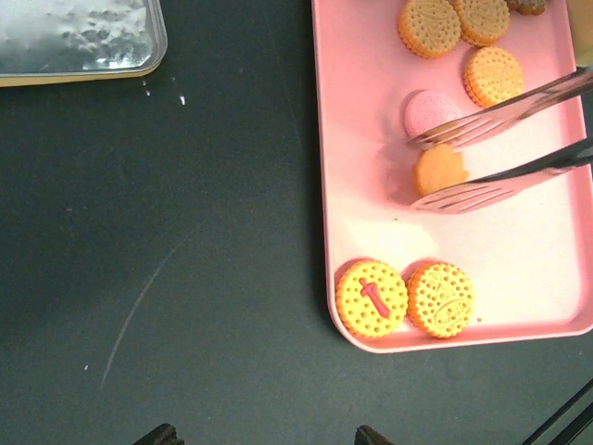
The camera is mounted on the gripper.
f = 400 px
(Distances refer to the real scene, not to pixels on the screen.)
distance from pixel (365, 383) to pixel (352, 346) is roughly 24 mm
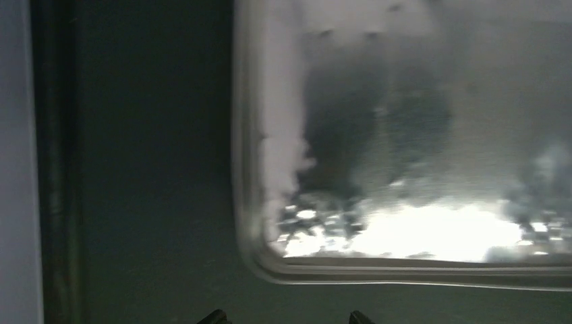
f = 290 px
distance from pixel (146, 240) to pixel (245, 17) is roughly 128 mm
